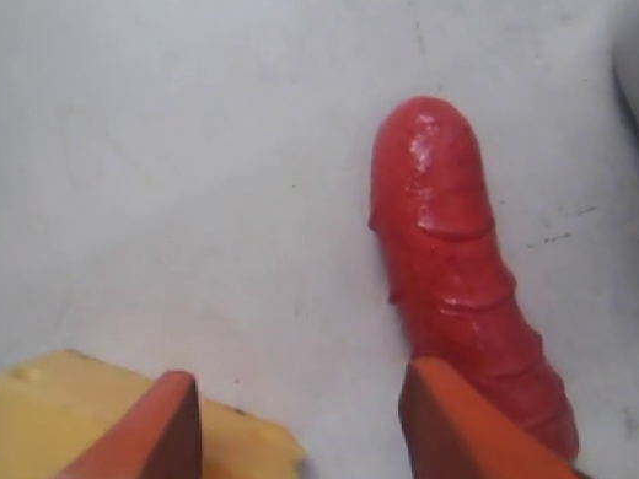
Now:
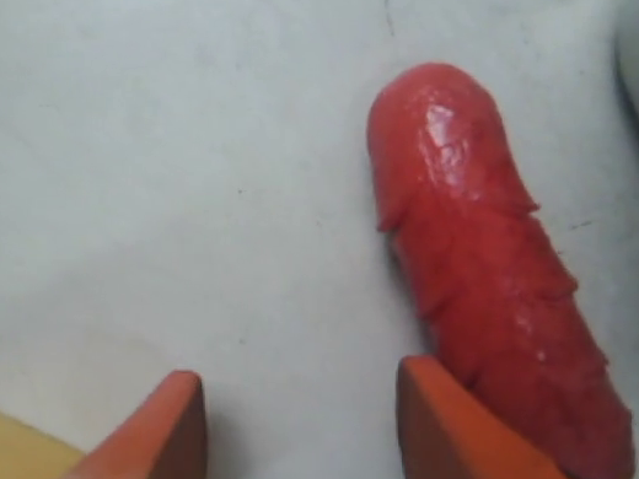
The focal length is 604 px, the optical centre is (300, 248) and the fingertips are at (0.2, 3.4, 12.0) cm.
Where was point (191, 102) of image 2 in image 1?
[252, 112]
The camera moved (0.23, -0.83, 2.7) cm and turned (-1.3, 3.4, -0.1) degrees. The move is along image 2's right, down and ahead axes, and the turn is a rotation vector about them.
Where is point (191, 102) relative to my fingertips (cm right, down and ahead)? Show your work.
In image 1: (252, 112)
Lens distortion: small
Corrected for the turn = (252, 112) rotated by (1.3, -3.4, 0.1) degrees = (216, 96)
Parallax in x = 216 - 191 = 25 px
Pixels from centre = 216 - 300 = -84 px
Depth = (focal length * move right - pixels from centre * move ahead) / parallax = (604 * 0.23 - (-84) * 2.7) / 25 = (138.92 - (-226.8)) / 25 = 365.72 / 25 = 14.6 cm
Right of the camera = (x - centre x) * depth / focal length = (191 - 300) * 14.6 / 604 = -2.6 cm
Down from the camera = (y - centre y) * depth / focal length = (102 - 248) * 14.6 / 604 = -3.5 cm
Offset = (right, down, depth) - fingertips = (-2.6, -3.5, 14.6) - (0.2, 3.4, 12.0) = (-2.8, -6.9, 2.6) cm
Would closing now pinch that exact spot? no
